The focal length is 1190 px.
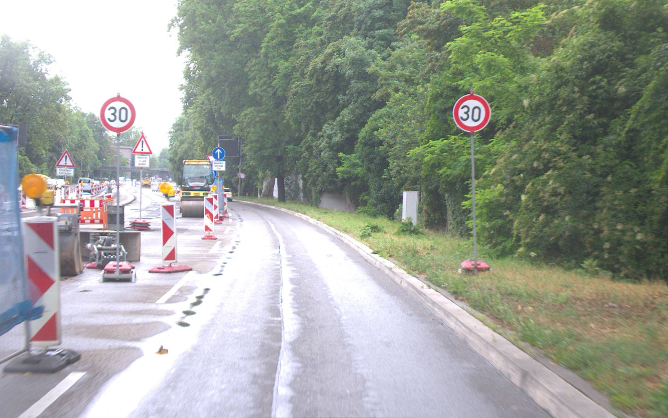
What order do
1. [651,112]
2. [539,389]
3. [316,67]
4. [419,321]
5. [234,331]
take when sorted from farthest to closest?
[316,67], [651,112], [419,321], [234,331], [539,389]

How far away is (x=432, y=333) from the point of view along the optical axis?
1283 centimetres

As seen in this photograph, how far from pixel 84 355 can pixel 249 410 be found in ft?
8.55

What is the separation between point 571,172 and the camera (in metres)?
21.8

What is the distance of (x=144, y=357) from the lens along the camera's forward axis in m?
10.6

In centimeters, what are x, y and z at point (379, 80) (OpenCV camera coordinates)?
(250, -650, 6287)

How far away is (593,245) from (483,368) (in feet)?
39.6

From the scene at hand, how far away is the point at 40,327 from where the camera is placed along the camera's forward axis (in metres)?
10.1

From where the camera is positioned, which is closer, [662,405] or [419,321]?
[662,405]

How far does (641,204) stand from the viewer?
21192 mm

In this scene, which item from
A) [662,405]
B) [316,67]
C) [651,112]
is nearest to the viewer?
[662,405]

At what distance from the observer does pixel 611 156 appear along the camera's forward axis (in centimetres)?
2202

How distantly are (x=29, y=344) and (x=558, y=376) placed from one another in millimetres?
4291

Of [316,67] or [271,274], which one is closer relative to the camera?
[271,274]

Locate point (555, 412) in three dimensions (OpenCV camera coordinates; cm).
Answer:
(153, 142, 817)

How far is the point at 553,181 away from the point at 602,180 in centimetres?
137

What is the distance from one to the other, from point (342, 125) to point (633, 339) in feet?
181

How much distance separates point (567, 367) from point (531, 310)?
360 cm

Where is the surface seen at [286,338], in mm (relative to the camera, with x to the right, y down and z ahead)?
(-465, 1357, 12170)

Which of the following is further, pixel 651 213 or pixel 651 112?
pixel 651 112

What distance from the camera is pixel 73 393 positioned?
351 inches

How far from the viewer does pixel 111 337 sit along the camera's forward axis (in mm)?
12006

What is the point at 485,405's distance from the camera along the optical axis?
28.3 ft
